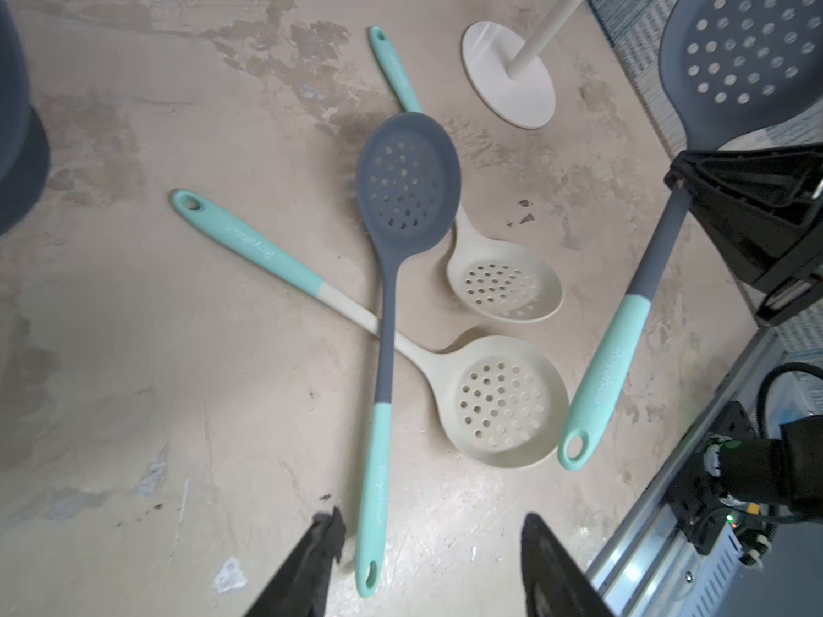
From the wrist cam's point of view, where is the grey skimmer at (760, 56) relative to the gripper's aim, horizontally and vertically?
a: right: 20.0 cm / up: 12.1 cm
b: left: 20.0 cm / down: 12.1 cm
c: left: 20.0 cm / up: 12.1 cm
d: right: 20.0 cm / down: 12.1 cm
a: right: 20.0 cm / up: 12.1 cm

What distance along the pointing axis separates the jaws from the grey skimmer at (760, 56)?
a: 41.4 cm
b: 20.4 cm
b: 20.4 cm

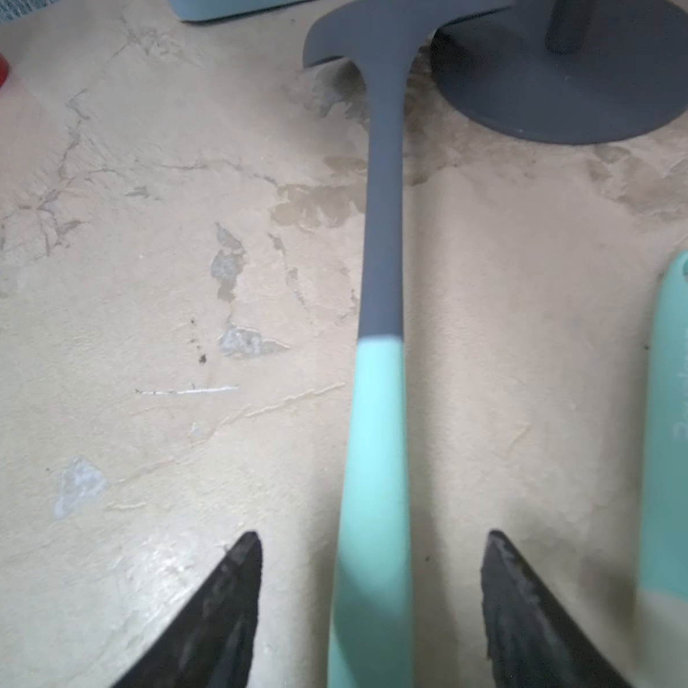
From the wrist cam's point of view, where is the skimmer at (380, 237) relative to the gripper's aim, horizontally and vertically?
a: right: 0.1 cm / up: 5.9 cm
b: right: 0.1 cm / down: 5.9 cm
a: right: 0.1 cm / up: 5.9 cm

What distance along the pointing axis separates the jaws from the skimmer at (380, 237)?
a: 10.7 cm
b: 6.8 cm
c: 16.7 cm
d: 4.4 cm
b: 6.8 cm

